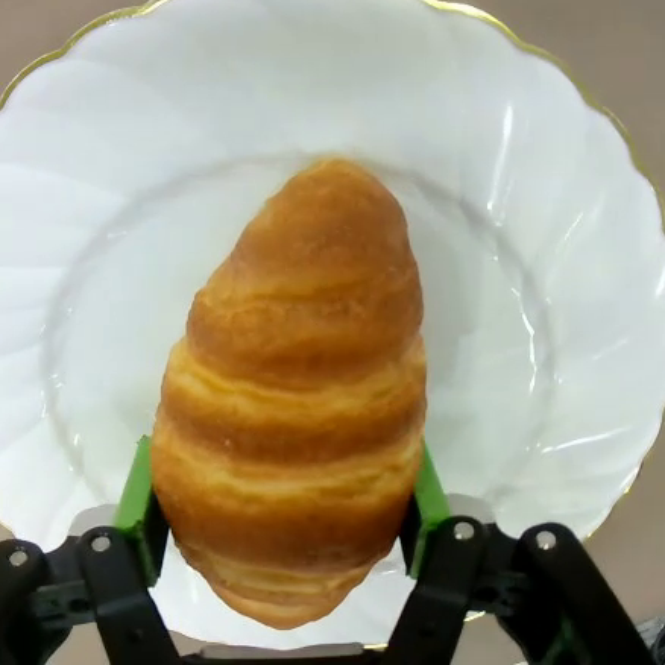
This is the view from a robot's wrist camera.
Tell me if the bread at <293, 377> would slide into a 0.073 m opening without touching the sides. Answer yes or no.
Yes.
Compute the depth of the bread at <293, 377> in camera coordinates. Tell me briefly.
The bread at <293, 377> has a depth from the camera of 0.101 m.
